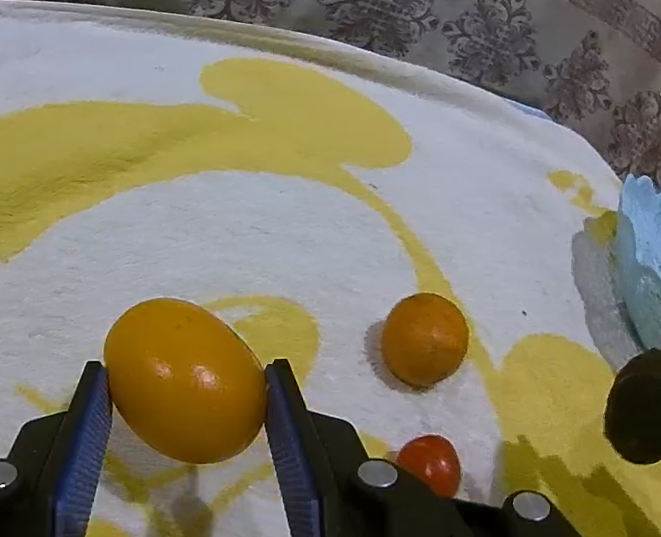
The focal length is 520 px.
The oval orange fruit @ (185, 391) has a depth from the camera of 10.8 cm.
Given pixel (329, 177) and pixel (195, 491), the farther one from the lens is pixel (329, 177).
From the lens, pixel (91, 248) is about 19.5 cm away.
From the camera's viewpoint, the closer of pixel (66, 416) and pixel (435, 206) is pixel (66, 416).
